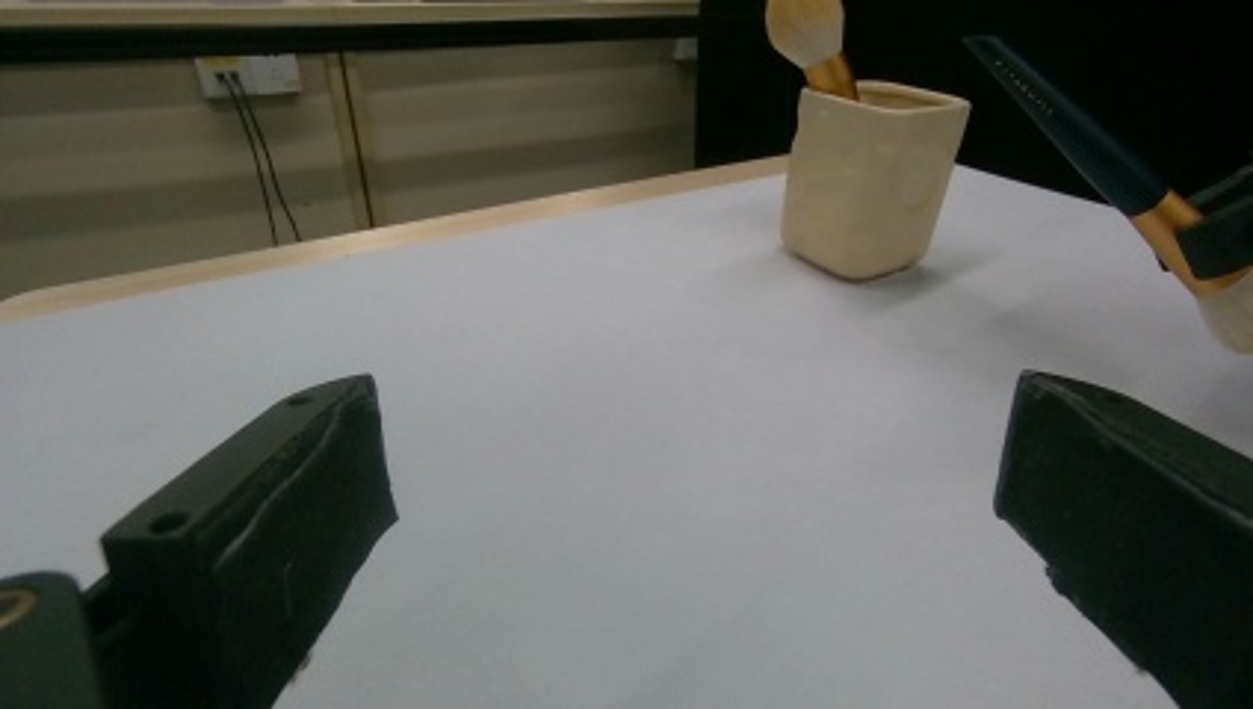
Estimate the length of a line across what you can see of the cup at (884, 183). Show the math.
Physical size ≈ 9.7 cm
Edge pixels: (789, 165), (943, 195)
Size in pixels = √((943 - 789)² + (195 - 165)²) = 157 px
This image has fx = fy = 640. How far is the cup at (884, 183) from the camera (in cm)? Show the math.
Distance from the camera = focal length · physical size / size in pixels = 640 · 9.7 / 157 = 39.5 cm
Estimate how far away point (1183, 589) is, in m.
0.06
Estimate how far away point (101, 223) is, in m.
1.19
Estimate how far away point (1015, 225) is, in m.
0.52
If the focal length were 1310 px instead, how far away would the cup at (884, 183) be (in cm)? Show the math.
Distance from the camera = focal length · physical size / size in pixels = 1310 · 9.7 / 157 = 80.9 cm
